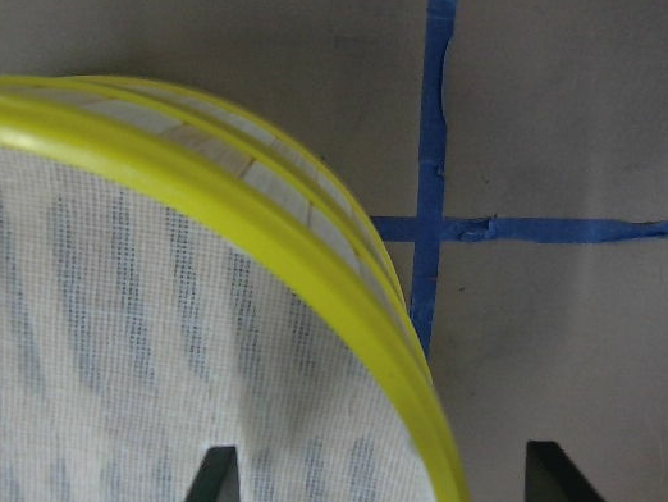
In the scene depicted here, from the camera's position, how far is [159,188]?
100 millimetres

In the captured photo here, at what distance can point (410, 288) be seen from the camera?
0.237 m

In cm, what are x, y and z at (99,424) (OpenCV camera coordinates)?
(-6.2, 4.6, 15.7)

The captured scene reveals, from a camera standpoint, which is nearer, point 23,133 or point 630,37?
point 23,133

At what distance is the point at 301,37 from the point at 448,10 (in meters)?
0.052

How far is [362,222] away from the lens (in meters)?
0.213

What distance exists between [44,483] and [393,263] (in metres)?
0.139

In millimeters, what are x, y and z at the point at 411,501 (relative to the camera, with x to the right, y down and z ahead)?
(20, 66, 156)

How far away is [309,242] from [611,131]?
0.159m

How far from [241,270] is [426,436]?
56mm

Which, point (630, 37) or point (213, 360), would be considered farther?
point (630, 37)

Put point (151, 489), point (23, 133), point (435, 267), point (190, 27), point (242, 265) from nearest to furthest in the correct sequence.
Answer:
point (23, 133) < point (242, 265) < point (151, 489) < point (190, 27) < point (435, 267)

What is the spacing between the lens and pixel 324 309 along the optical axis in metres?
0.111

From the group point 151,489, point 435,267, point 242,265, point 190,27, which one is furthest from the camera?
point 435,267

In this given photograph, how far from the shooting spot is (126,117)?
107 mm

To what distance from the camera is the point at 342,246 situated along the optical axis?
0.410 ft

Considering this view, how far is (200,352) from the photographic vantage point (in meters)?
0.150

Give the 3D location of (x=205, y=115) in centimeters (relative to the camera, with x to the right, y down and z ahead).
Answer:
(-3.2, -3.4, 14.9)

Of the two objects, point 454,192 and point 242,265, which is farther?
point 454,192

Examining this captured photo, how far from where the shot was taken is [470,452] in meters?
0.260

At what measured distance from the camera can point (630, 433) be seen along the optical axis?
0.258m

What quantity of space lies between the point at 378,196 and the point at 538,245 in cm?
6.6

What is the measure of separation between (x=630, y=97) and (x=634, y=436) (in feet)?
0.475
